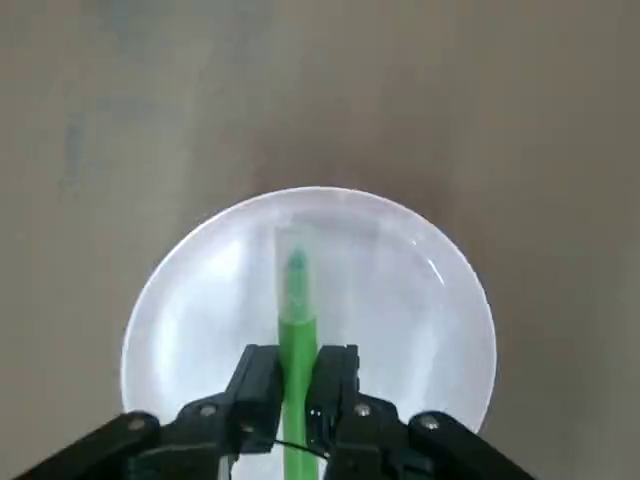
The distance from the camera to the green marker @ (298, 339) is 13.7 centimeters.
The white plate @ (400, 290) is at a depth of 19.8 centimeters.
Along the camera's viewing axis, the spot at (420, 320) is 20.1 centimeters out.
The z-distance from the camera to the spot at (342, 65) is 18.6 centimeters.
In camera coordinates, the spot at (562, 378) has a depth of 22.2 centimeters.
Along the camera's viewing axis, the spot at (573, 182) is 20.6 centimeters out.
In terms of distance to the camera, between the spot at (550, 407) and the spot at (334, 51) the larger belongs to the spot at (550, 407).
